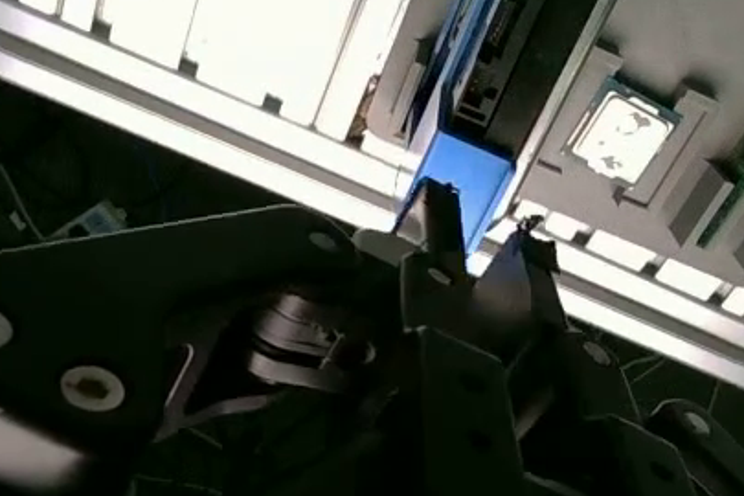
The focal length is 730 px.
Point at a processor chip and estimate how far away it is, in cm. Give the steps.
Position in the image: (620, 136)
Endpoints: (598, 170), (643, 101)
Size in the image = √((643 - 598)² + (170 - 101)²) = 82 px
Actual size ≈ 3.3 cm
Distance = focal length · actual size / size in the image = 730 · 3.3 / 82 = 29.4 cm
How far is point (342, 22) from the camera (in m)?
0.306
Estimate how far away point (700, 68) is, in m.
0.301
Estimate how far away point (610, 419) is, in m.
0.098
